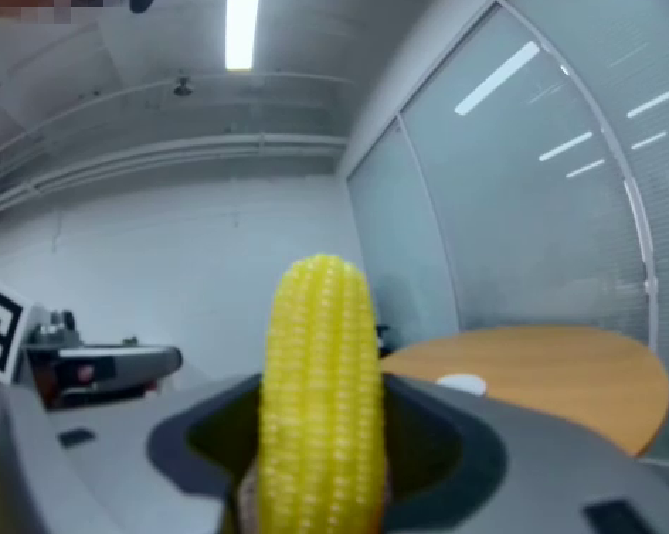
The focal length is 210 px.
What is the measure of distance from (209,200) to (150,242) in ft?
2.666

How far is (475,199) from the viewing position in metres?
1.089

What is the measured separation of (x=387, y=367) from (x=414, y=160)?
1.422m

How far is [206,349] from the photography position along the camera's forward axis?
6.304 feet

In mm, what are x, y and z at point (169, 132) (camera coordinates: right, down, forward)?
(-1997, -1685, 1950)

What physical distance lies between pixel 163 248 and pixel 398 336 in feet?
8.631

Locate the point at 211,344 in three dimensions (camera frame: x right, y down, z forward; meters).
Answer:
(-1.278, 0.817, 1.948)

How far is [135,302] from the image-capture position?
1724 millimetres

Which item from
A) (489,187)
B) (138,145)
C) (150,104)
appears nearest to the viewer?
(489,187)

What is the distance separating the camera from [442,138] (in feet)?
3.914

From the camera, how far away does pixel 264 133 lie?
186.5cm

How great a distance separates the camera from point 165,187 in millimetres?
1999

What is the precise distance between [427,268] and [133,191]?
320.8cm

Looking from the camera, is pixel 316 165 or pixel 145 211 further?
pixel 316 165

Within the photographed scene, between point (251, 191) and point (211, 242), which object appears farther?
point (251, 191)

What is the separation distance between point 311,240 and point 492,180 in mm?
1855

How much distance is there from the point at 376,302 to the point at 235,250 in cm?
163.4

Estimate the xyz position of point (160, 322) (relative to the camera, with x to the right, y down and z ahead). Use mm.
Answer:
(-1815, 575, 1797)

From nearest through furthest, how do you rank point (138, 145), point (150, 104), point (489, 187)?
point (489, 187) < point (150, 104) < point (138, 145)

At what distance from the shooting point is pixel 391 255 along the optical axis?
6.322 feet

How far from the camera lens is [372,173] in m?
1.992

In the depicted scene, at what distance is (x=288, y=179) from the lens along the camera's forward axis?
8.186 ft
